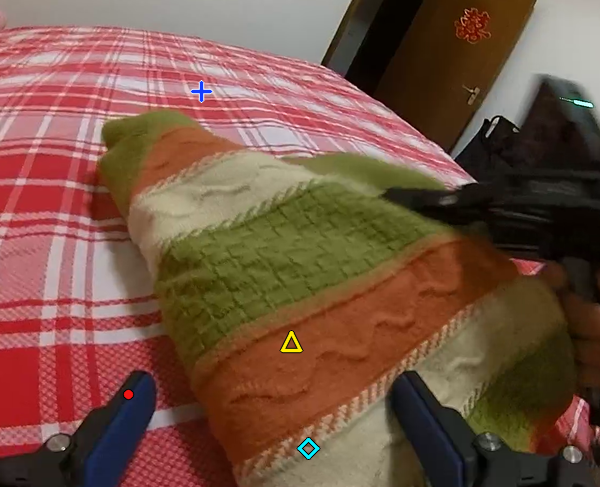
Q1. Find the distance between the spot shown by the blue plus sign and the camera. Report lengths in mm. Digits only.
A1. 413

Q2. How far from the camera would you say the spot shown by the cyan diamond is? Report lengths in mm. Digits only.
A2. 82

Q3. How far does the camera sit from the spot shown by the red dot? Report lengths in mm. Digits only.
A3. 84

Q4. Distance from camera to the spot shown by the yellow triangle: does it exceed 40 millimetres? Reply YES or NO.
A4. YES.

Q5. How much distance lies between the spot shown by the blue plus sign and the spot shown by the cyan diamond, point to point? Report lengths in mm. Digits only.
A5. 452

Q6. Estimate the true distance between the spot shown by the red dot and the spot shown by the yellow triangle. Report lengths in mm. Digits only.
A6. 55

